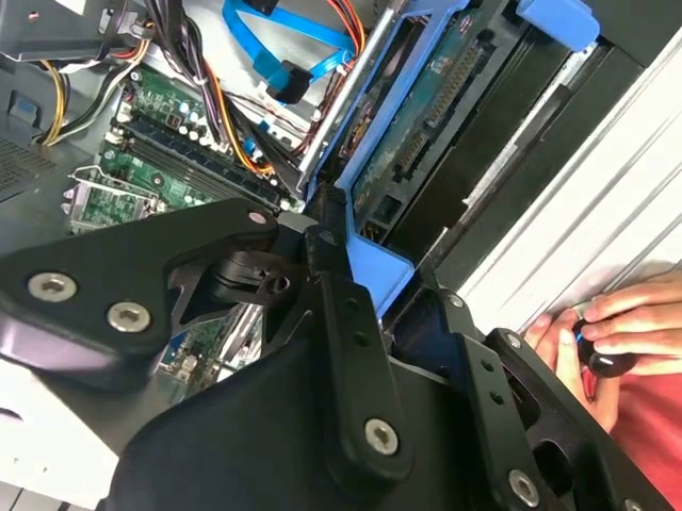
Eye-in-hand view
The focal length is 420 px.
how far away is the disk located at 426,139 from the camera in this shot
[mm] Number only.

157

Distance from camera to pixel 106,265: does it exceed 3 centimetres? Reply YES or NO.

YES

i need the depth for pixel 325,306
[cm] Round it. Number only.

8

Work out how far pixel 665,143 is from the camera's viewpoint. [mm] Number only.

361

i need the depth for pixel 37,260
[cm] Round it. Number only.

7

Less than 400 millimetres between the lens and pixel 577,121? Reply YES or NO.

YES

